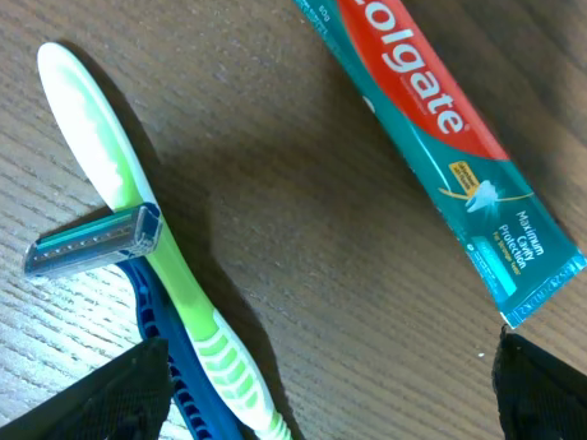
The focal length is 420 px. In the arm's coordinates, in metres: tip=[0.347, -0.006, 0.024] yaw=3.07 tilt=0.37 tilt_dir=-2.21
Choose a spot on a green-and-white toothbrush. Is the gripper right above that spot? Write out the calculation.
Green-and-white toothbrush: pixel (89, 126)
Where the gripper would land: (298, 302)
Offset right in the image: about -0.055 m
Offset up in the image: about 0.053 m
Image right, in the arm's axes = (cos(yaw), sin(yaw)) = (cos(3.07), sin(3.07)) = (-0.997, 0.072)
Image up, in the arm's axes = (-sin(yaw), cos(yaw)) = (-0.072, -0.997)
Move = offset right * image right + offset up * image up = -0.055 * (-0.997, 0.072) + 0.053 * (-0.072, -0.997) = (0.051, -0.057) m
Goal = tip + move = (0.347, -0.006) + (0.051, -0.057) = (0.398, -0.063) m
Length of the move = sqrt(0.051^2 + (-0.057)^2) = 0.076 m
Lined up (within 0.02 m)? 0.076 >= 0.02, so no
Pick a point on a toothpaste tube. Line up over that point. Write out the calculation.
Toothpaste tube: pixel (527, 259)
Where the gripper would land: (298, 302)
Offset right in the image: about 0.072 m
Offset up in the image: about 0.014 m
Image right, in the arm's axes = (cos(yaw), sin(yaw)) = (cos(3.07), sin(3.07)) = (-0.997, 0.072)
Image up, in the arm's axes = (-sin(yaw), cos(yaw)) = (-0.072, -0.997)
Move = offset right * image right + offset up * image up = 0.072 * (-0.997, 0.072) + 0.014 * (-0.072, -0.997) = (-0.073, -0.009) m
Goal = tip + move = (0.347, -0.006) + (-0.073, -0.009) = (0.274, -0.015) m
Length of the move = sqrt((-0.073)^2 + (-0.009)^2) = 0.074 m
Lined up before the move (within 0.02 m)? 0.074 >= 0.02, so no
